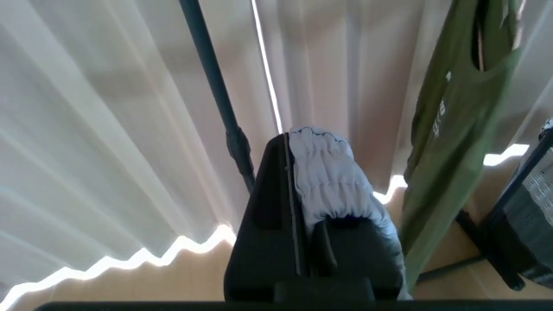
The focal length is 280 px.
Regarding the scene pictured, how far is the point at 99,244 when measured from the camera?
108.0 cm

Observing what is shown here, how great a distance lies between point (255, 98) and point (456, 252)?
0.922 m

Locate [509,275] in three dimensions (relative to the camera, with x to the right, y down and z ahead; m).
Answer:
(0.793, 0.408, 0.925)

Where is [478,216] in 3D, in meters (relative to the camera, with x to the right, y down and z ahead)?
(0.787, 0.240, 1.060)

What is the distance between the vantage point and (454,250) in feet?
3.342

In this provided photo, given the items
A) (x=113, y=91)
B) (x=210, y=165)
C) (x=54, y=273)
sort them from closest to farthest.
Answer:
(x=113, y=91), (x=210, y=165), (x=54, y=273)

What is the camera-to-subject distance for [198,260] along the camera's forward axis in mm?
1174

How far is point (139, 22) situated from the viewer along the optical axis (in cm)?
55.6

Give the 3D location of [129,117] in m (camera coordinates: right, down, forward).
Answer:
(-0.368, -0.095, 0.710)

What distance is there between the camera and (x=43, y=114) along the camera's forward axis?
2.128 feet

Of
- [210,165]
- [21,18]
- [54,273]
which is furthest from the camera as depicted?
[54,273]

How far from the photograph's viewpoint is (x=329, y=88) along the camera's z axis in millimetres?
776

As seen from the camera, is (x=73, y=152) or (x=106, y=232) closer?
(x=73, y=152)

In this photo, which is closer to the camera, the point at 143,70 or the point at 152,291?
the point at 143,70

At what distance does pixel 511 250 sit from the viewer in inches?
35.89

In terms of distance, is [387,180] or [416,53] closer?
[416,53]

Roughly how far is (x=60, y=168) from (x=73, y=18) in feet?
1.449

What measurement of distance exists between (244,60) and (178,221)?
0.719 m

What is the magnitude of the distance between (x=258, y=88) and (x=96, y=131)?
435mm

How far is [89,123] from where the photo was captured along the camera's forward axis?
69.5 cm

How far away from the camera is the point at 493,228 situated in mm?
974

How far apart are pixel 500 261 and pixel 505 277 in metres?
0.052

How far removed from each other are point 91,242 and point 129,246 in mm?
139
